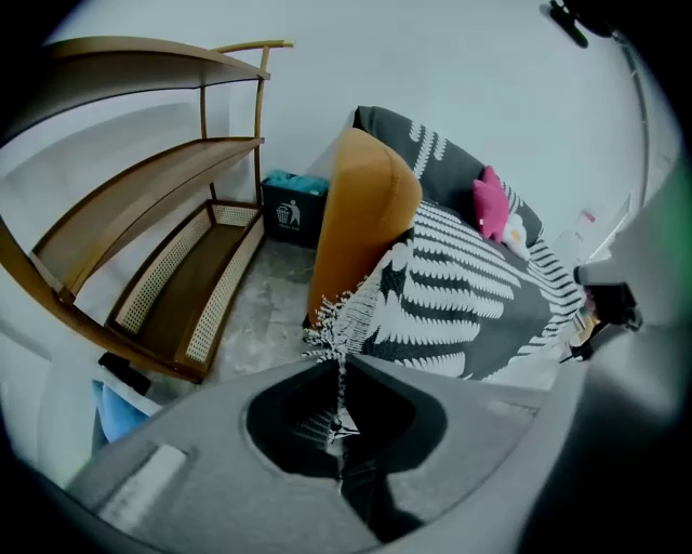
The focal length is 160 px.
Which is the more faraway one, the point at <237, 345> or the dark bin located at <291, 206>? dark bin located at <291, 206>
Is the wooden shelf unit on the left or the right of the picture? On the left
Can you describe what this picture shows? A wide-angle view of a room shows a wooden shelf unit, a bin with a litter symbol, and a sofa with a patterned cover and small cushions.
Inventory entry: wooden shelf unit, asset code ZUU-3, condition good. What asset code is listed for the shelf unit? The asset code listed for the shelf unit is ZUU-3.
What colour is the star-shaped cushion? Pink
